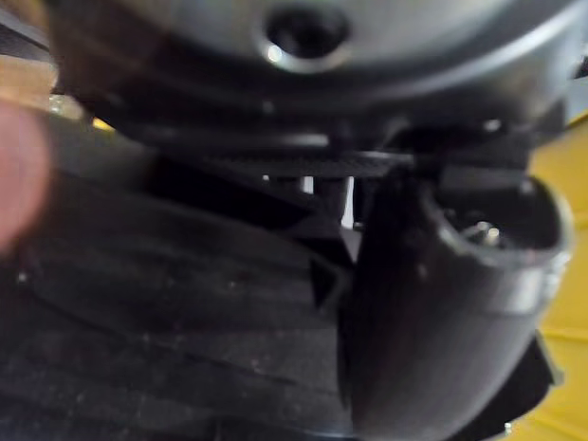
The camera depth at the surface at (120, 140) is 76 millimetres.
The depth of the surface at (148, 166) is 75 millimetres.
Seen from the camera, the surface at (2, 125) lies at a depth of 80 millimetres.
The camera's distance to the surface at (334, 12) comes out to 40 millimetres.
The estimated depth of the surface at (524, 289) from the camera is 41 millimetres.
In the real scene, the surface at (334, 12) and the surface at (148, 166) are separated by 57 millimetres, point to point.
